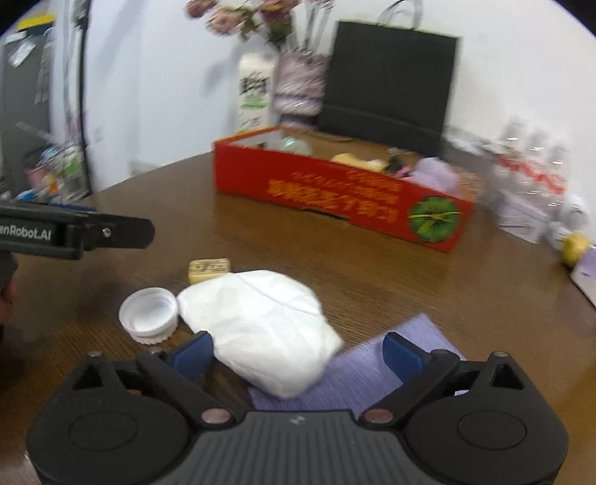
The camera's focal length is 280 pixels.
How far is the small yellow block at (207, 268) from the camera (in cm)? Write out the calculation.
Real size ≈ 3.5 cm
Edge pixels: (187, 274), (230, 263)
Size in pixels = sqrt((230 - 187)^2 + (274 - 263)^2) = 44 px
Depth = focal length * real size / size in pixels = 280 * 3.5 / 44 = 22.3 cm
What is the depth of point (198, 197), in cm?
34.6
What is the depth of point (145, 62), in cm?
74.0
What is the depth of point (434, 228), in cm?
28.4
